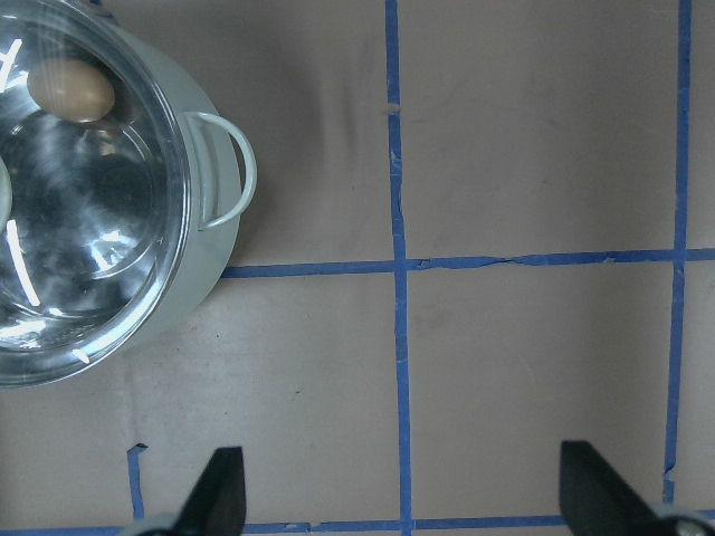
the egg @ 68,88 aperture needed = 4.3 cm
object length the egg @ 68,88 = 6.4 cm
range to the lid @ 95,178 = 39.8 cm
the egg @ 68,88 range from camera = 36.1 cm
